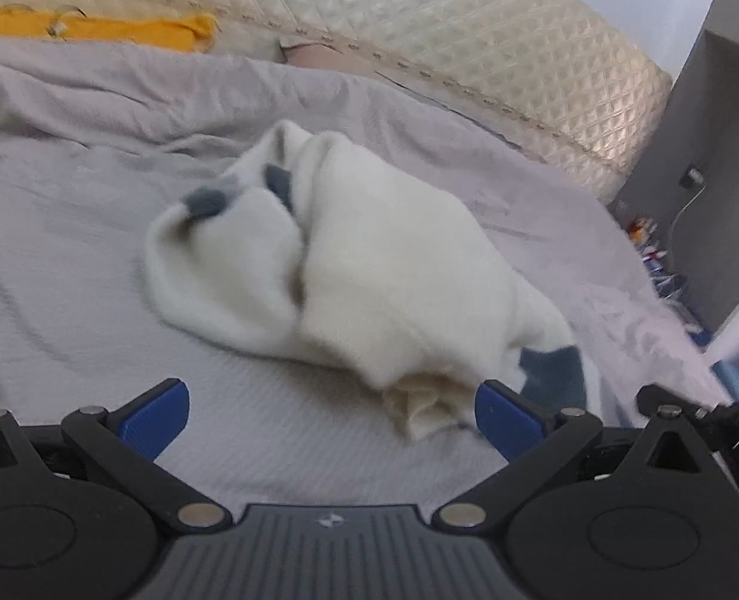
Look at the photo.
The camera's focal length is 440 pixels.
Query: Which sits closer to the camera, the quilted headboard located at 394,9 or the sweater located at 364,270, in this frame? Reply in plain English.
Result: Comparing the quilted headboard located at 394,9 and the sweater located at 364,270, the smaller distance from the camera belongs to the sweater.
